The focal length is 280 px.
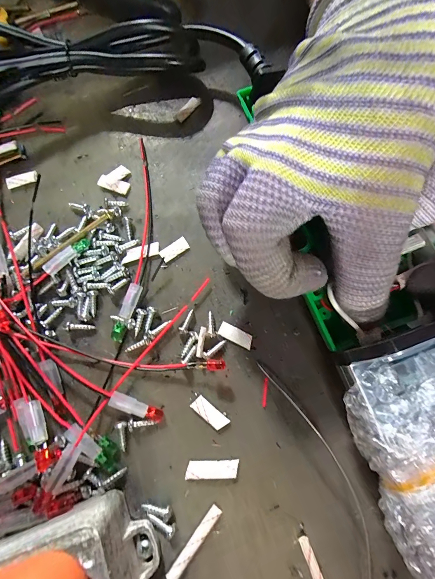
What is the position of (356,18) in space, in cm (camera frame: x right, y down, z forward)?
(5.1, -10.0, 10.4)

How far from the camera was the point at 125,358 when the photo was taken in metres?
0.148

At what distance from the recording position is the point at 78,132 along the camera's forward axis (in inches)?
7.11

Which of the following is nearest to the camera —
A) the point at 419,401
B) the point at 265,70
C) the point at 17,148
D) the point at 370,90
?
the point at 370,90

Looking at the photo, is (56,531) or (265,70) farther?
(265,70)

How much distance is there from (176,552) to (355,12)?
23.5 centimetres

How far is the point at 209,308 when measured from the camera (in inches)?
6.12

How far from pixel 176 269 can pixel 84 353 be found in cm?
6.6

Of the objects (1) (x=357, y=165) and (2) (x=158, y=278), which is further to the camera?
(2) (x=158, y=278)

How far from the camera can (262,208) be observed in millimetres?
96

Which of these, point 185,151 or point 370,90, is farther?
point 185,151

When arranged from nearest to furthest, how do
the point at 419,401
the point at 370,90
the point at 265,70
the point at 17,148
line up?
the point at 370,90 → the point at 419,401 → the point at 265,70 → the point at 17,148

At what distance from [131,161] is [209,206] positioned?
0.305 feet

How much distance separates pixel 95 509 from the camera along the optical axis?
113 mm

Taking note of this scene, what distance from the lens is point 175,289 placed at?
0.158 m

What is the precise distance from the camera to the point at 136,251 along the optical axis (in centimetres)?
16.1

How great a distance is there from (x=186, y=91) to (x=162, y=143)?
0.041m

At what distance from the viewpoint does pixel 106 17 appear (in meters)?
0.202

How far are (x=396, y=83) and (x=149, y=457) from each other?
17.5 cm

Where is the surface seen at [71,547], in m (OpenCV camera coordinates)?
(-0.052, 0.091, 0.100)

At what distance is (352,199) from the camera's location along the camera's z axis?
0.093 meters

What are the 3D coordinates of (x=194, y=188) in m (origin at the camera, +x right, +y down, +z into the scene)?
(-0.014, -0.061, 0.173)

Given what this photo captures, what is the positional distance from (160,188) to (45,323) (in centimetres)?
10.0
